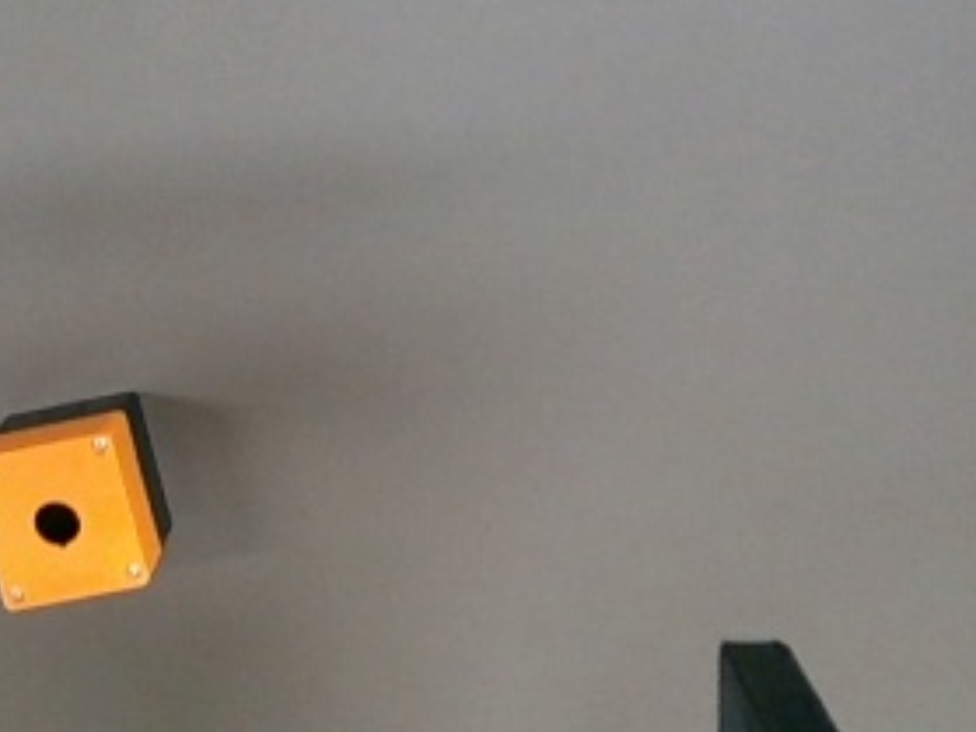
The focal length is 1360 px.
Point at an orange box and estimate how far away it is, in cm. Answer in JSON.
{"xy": [64, 485], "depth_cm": 63.3}
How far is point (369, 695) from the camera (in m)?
0.72
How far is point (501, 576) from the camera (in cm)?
70.9
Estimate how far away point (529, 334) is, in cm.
68.5
